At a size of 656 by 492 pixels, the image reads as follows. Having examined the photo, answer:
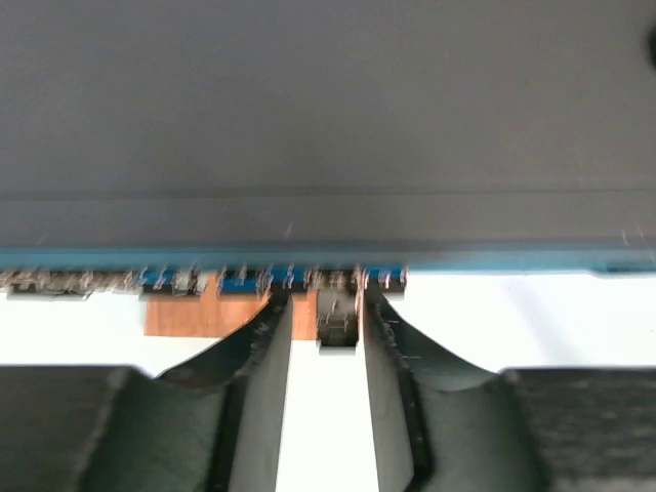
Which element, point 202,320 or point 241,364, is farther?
point 202,320

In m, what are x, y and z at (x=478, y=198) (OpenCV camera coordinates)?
(0.039, -0.014, 0.107)

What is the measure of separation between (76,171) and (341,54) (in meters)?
0.085

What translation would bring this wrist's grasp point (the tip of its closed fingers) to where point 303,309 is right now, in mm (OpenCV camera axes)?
(-26, 42, 252)

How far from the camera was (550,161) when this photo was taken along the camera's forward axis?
108mm

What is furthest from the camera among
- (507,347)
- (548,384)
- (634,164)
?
(507,347)

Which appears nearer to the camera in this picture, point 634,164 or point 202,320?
point 634,164

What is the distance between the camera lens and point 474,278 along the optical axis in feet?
1.341

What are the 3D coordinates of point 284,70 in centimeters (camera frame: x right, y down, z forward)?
(-1.4, -5.2, 11.6)

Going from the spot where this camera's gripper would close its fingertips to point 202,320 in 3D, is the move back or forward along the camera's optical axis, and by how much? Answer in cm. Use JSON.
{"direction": "forward", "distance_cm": 25.3}

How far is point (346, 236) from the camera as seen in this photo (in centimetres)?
10.8

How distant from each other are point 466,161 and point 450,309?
1.046ft

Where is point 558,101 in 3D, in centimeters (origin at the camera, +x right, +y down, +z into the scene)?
(6.3, -4.1, 11.0)

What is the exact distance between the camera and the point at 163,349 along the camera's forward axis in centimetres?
40.8

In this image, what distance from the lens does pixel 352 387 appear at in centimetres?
39.6

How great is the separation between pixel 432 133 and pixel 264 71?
2.04 inches

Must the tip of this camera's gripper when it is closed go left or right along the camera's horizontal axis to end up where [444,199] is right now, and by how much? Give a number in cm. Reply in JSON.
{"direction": "right", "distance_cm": 3.2}

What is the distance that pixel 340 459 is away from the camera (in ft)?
1.266

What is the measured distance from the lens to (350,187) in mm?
110

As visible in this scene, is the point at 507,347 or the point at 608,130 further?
the point at 507,347

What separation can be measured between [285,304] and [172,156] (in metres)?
0.055

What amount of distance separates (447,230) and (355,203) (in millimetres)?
26

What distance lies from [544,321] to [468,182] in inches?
13.90

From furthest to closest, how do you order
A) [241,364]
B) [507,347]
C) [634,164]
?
[507,347] > [634,164] > [241,364]

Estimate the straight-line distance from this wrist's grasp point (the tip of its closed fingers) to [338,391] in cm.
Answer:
27.6

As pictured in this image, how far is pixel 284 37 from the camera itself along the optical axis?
0.387 feet

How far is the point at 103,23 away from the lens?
0.401ft
